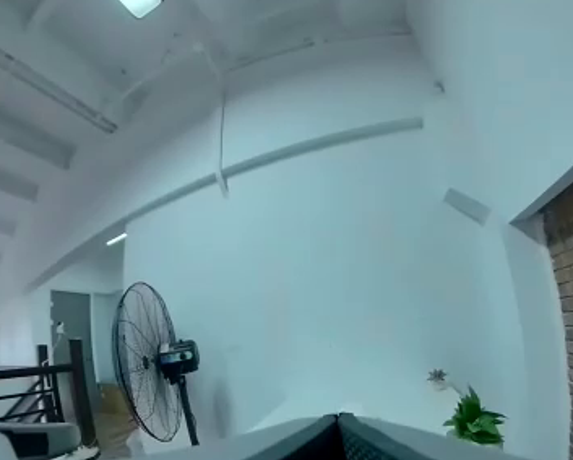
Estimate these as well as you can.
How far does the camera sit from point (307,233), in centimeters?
127.5 centimeters
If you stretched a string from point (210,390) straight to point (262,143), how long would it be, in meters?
1.459 meters
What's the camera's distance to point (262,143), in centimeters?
152.2 centimeters
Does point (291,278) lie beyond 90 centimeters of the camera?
yes
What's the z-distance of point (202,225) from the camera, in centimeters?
158.5 centimeters
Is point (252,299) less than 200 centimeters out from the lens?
yes
